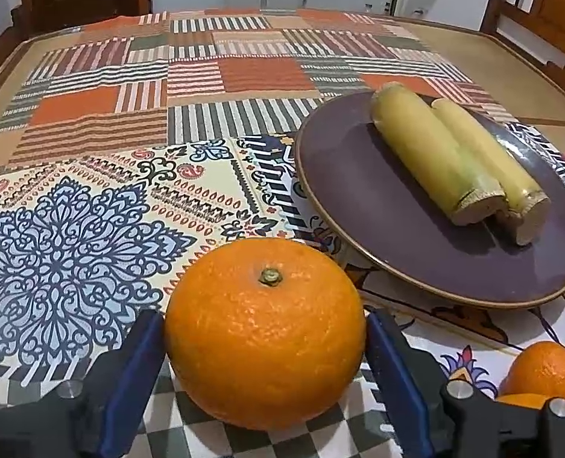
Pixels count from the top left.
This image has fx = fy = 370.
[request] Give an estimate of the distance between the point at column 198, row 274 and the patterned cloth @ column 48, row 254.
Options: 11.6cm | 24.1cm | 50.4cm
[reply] 11.6cm
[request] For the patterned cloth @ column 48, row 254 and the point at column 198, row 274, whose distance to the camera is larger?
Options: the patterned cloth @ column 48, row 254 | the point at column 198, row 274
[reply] the patterned cloth @ column 48, row 254
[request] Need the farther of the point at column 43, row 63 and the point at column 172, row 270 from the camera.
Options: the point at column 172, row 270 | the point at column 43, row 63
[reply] the point at column 43, row 63
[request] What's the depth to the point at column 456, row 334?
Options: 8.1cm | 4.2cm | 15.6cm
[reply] 15.6cm
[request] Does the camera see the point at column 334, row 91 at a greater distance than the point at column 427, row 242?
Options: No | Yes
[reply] Yes
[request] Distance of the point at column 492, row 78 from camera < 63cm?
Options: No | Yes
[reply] No
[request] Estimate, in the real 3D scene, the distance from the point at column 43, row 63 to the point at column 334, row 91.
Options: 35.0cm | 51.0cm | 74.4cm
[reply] 74.4cm
